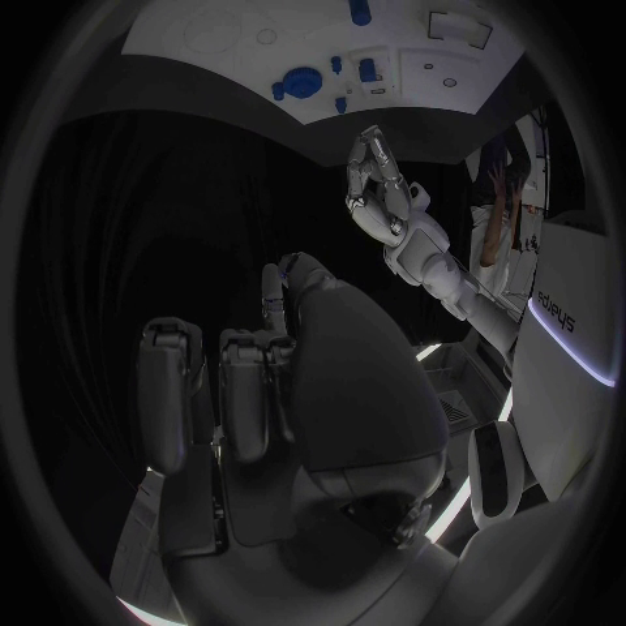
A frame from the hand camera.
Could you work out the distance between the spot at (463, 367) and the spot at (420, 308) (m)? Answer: 2.31 m
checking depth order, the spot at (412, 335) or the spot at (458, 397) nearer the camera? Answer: the spot at (412, 335)
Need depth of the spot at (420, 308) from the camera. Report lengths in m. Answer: 1.22 m
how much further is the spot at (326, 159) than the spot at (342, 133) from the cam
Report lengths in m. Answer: 0.28 m
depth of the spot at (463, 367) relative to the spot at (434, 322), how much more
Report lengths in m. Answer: 1.06 m
